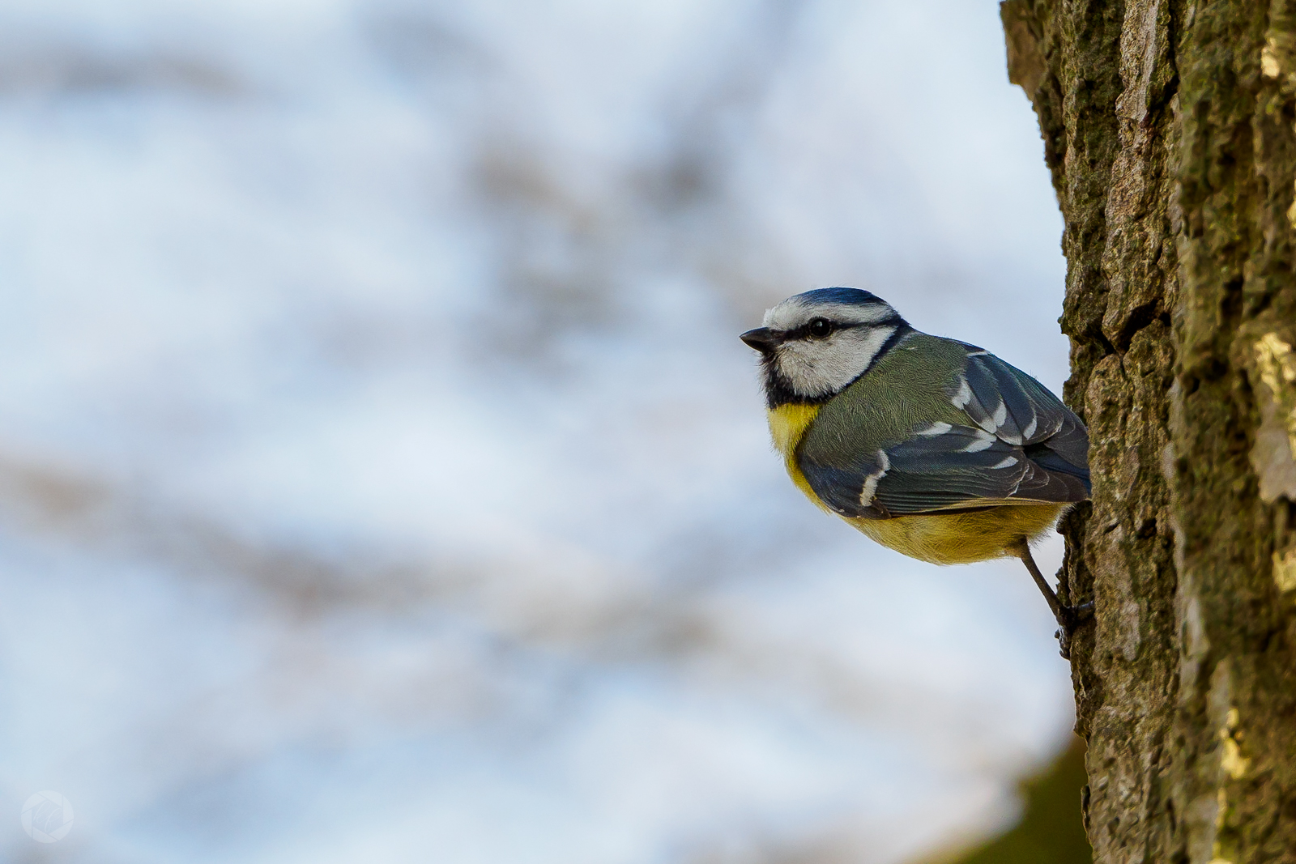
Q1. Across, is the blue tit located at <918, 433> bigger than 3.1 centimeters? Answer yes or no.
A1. Yes.

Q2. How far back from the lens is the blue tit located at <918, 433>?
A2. Approx. 30.6 centimeters.

